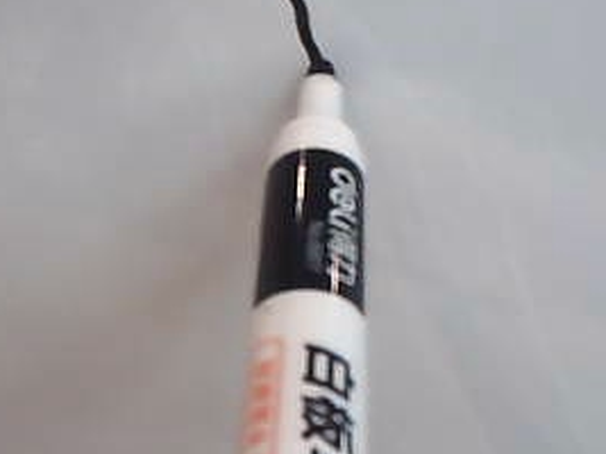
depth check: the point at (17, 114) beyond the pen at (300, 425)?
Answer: yes
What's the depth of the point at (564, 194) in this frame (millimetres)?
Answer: 164 mm
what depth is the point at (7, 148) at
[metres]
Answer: 0.214 m
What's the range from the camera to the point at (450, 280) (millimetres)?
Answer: 176 mm
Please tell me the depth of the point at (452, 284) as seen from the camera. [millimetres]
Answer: 176 mm
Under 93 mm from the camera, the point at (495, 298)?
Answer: no
